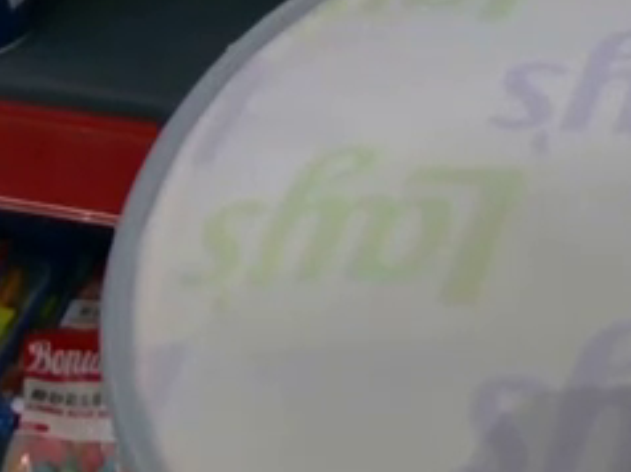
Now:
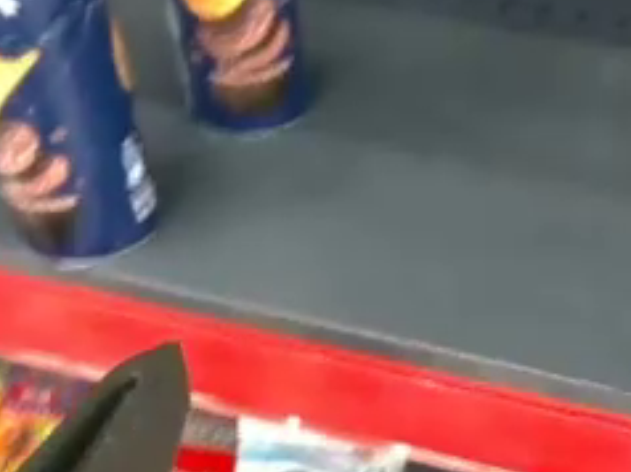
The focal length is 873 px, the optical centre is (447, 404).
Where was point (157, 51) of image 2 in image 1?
out of view
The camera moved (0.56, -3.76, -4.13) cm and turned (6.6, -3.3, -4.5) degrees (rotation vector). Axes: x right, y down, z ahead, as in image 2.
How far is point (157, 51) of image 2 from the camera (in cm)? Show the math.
Same point in image 1: out of view, so can't triangulate
Estimated depth ≈ 51.7 cm
